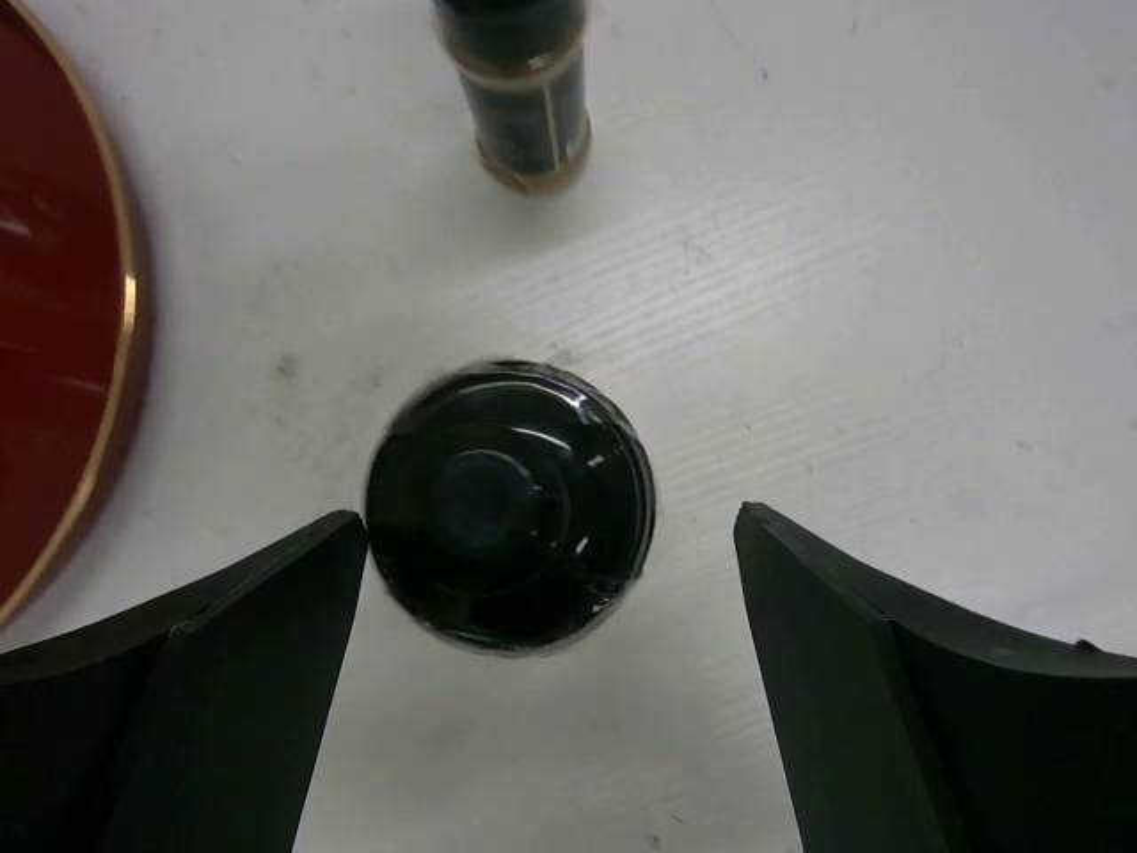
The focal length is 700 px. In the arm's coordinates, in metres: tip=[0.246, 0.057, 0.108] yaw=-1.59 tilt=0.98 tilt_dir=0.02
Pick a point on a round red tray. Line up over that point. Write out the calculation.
Round red tray: at (73, 318)
Going straight down, the gripper lands at: (548, 523)
Error right in the image: about -0.177 m
Error up in the image: about 0.073 m
Image right, in the arm's axes = (cos(yaw), sin(yaw)) = (cos(-1.59), sin(-1.59)) = (-0.019, -1.000)
Image up, in the arm's axes = (-sin(yaw), cos(yaw)) = (1.000, -0.019)
Move = error right * image right + error up * image up = -0.177 * (-0.019, -1.000) + 0.073 * (1.000, -0.019) = (0.076, 0.176) m
Target = tip + move = (0.246, 0.057) + (0.076, 0.176) = (0.322, 0.233) m
Distance to move = sqrt(0.076^2 + 0.176^2) = 0.192 m
Lined up before the move (within 0.02 m)? 0.192 >= 0.02, so no
